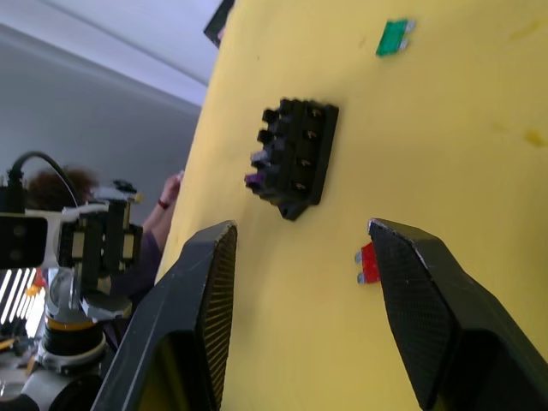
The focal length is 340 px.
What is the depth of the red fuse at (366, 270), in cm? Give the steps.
Physical size ~ 1.6 cm
Edges: (363, 247), (369, 283)
Size in pixels = sqrt((369 - 363)**2 + (283 - 247)**2) = 36 px
Depth = focal length * physical size / size in pixels = 340 * 1.6 / 36 = 15.1 cm
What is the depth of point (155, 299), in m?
0.063
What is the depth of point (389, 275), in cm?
8.7
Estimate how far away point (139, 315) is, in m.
0.061
